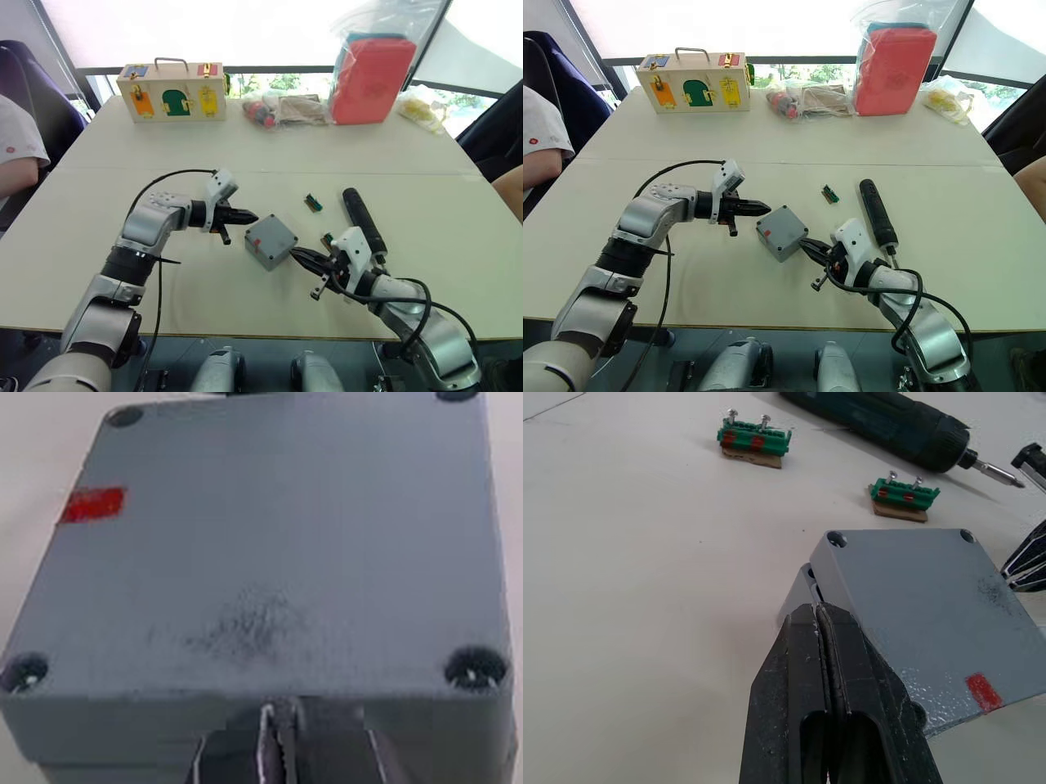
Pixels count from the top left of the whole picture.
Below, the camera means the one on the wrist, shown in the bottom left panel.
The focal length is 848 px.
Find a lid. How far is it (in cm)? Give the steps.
Position in the image: (269, 547)
Endpoints: (36, 576), (499, 572)
Span in the image = √((499 − 36)² + (576 − 572)²) = 463 px
True span ≈ 6.4 cm
Distance = focal length × true span / span in the image = 848 × 6.4 / 463 = 11.7 cm
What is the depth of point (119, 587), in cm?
11.7
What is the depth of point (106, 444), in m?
0.141
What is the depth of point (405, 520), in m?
0.120
